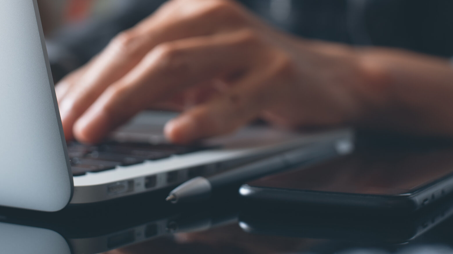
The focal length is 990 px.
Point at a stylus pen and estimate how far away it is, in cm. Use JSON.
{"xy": [255, 171], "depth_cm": 58.1}
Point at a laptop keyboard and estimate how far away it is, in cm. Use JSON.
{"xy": [118, 155], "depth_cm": 56.7}
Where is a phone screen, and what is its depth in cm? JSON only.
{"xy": [374, 172], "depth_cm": 56.9}
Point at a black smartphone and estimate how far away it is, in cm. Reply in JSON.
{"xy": [375, 180], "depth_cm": 54.2}
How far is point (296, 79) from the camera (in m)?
0.732
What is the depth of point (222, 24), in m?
0.771
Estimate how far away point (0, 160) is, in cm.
45.9
